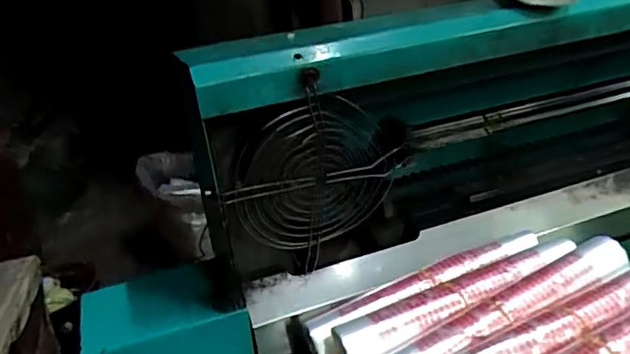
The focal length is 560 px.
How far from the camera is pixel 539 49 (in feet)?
1.982

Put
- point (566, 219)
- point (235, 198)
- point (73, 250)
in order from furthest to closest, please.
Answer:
point (73, 250), point (566, 219), point (235, 198)

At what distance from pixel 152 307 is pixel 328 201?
0.221m

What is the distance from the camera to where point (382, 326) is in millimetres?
559

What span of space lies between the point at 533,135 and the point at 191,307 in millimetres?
454

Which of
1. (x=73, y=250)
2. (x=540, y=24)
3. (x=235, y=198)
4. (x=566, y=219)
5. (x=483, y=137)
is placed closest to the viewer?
(x=235, y=198)

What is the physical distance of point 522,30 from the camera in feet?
1.912

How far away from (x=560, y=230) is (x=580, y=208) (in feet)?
0.146

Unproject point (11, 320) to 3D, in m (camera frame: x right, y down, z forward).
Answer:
(-0.541, 0.257, 0.994)

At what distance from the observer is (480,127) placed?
63.6cm

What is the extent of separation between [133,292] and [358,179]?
0.933 ft

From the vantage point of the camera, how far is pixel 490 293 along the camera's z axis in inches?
22.99

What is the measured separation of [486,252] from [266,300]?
25.9 centimetres

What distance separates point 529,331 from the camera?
51.6cm

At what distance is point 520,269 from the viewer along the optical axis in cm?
59.9

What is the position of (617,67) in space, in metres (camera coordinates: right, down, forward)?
(0.443, -0.160, 0.815)

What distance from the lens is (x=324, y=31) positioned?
1.945 ft

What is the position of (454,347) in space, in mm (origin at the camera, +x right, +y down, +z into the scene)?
(131, 161, 526)

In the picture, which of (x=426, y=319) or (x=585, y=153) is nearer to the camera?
(x=426, y=319)

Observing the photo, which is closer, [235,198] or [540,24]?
[235,198]

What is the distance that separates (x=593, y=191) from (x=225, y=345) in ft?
1.683

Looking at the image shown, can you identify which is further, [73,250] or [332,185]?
[73,250]

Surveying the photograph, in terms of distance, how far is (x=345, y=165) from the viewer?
0.564m
